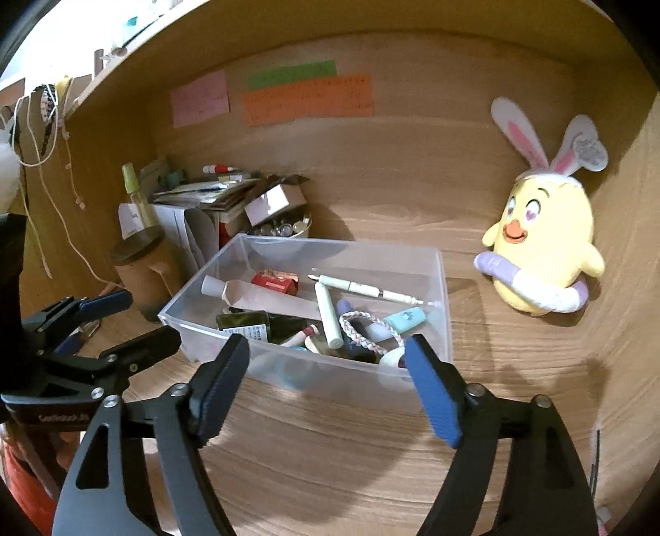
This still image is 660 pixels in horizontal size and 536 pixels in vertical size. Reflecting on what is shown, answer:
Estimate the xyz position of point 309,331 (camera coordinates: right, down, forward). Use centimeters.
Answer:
(-1.6, 6.0, 26.1)

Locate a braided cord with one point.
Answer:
(363, 326)

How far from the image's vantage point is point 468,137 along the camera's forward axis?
10.83 inches

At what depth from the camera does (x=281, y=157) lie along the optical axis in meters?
0.383

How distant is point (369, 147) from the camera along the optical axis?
1.100 feet

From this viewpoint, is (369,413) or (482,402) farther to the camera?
(369,413)

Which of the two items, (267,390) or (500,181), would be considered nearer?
(267,390)

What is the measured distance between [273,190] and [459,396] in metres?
0.345

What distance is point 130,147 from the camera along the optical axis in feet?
1.200

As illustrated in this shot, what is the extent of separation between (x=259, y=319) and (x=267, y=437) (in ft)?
0.373

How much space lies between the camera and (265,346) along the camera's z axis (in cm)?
18.1

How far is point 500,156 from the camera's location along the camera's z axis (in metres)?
0.272

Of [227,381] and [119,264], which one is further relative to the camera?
[119,264]

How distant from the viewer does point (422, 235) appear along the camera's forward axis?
0.388 meters

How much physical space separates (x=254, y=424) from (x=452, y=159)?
1.317ft

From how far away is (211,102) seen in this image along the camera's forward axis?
1.139 ft

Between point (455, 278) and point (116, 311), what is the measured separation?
16.10 inches

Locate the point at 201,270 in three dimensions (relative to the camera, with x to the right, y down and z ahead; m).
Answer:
(-0.140, -0.004, 0.267)
